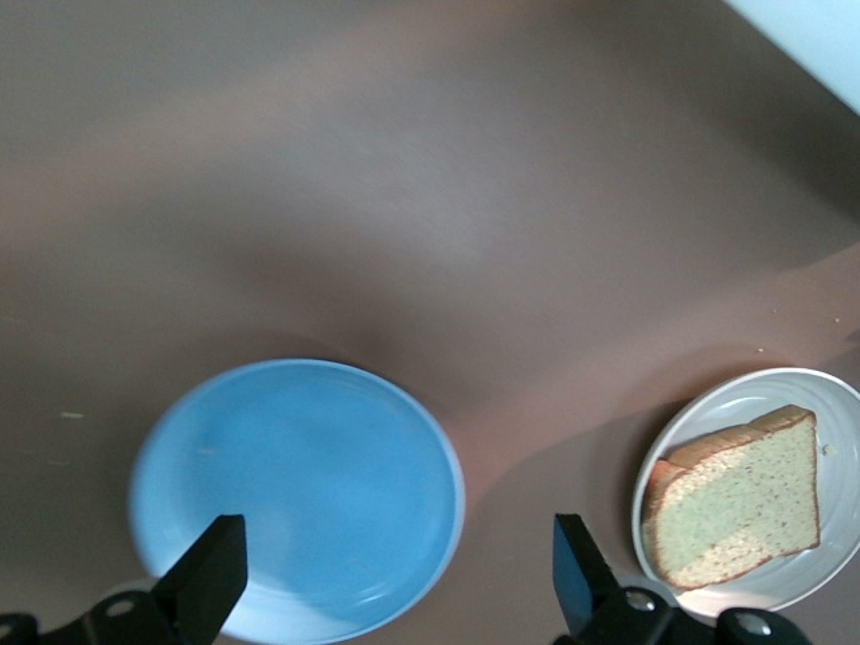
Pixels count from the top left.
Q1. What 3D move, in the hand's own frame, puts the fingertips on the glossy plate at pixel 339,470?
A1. left by 5.3 cm / down by 4.8 cm / forward by 17.6 cm

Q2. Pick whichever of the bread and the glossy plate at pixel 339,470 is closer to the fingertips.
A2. glossy plate

